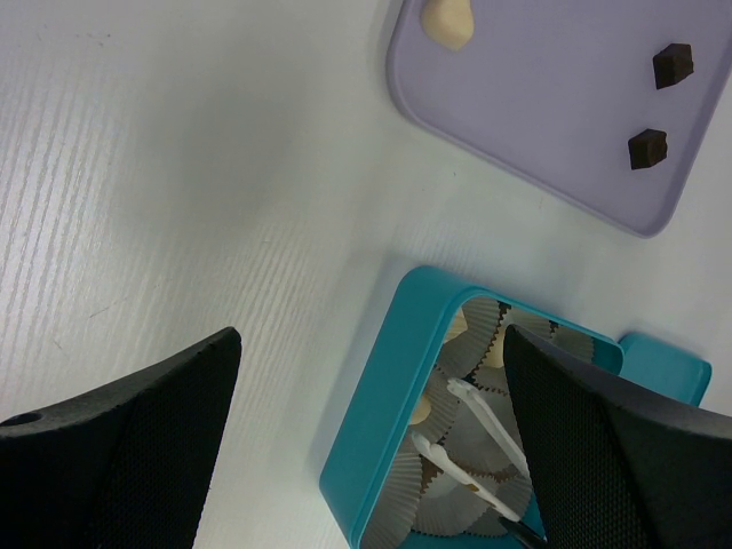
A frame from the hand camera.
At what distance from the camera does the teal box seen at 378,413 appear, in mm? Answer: 276 millimeters
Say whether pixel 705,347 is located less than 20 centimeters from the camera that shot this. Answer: no
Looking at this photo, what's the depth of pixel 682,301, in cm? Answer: 46.3 centimeters
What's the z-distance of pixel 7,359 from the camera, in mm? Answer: 211 millimeters
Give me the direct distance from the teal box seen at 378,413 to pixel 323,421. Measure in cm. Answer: 4.6 centimeters
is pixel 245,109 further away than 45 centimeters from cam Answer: no
